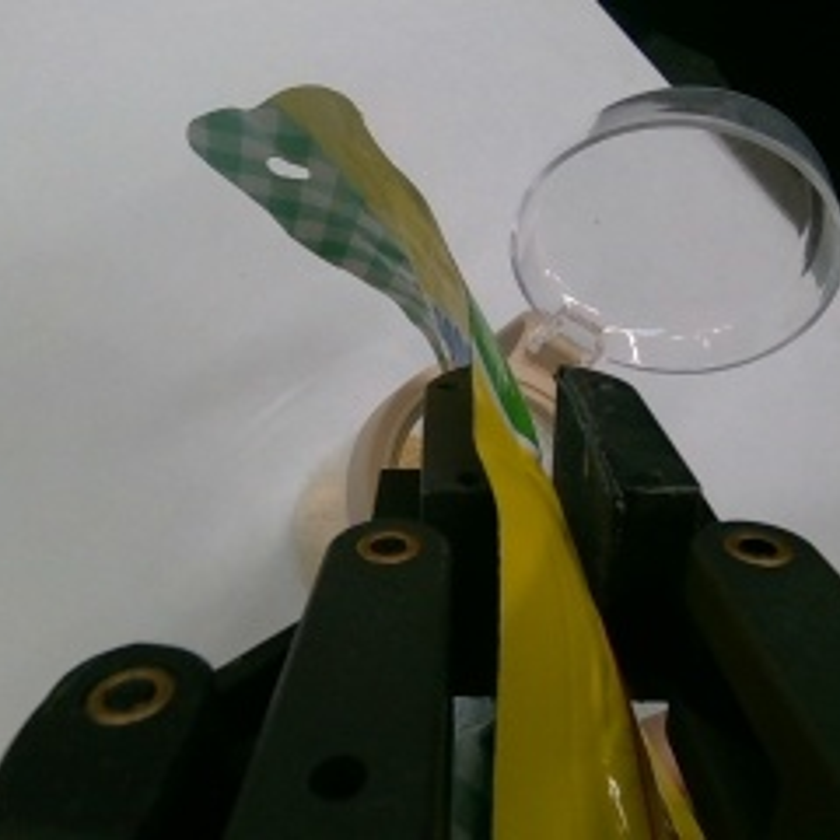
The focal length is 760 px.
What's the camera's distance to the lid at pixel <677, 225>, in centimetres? 19.4 centimetres.
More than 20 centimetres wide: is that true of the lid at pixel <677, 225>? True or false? False.
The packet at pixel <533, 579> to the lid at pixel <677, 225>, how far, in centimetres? 14.1 centimetres.
